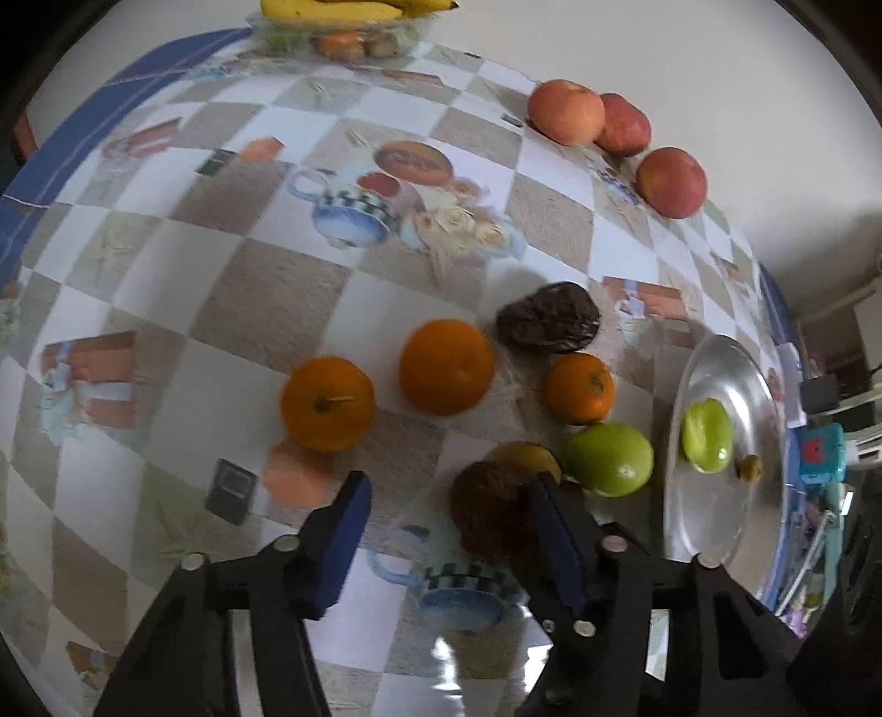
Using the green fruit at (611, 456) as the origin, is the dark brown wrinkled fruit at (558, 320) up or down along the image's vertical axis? up
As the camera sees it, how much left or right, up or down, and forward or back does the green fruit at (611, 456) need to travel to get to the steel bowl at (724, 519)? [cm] right 16.4; down 8.2; forward 6.4
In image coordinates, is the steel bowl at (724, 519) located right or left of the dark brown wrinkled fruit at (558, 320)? right
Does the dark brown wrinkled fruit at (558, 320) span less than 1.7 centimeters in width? no
